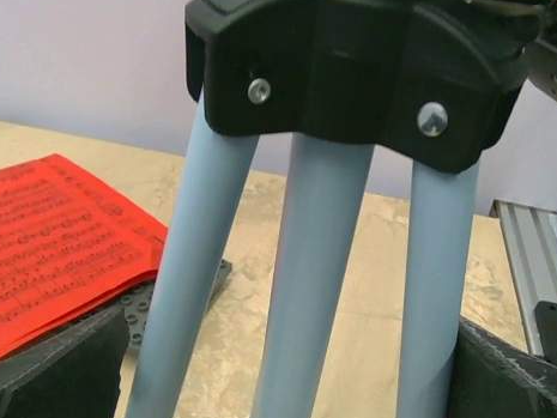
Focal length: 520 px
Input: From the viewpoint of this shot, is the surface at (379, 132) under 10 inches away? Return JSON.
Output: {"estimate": true}
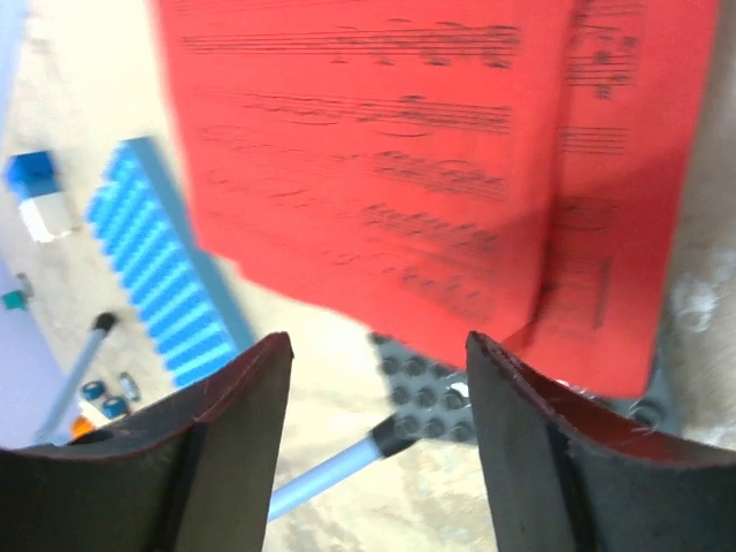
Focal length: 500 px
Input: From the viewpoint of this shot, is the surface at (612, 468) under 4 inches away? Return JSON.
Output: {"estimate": true}
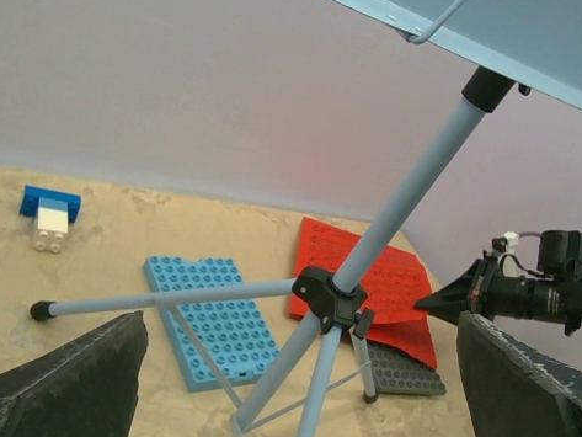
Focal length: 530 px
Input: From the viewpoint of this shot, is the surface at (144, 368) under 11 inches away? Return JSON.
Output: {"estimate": false}
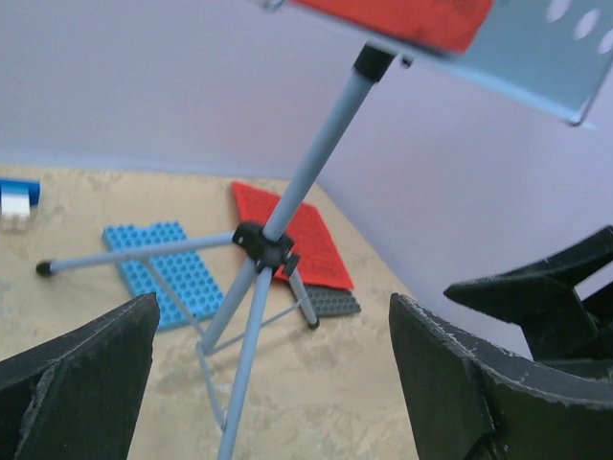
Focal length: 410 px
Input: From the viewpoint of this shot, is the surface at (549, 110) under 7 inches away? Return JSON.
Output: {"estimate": false}
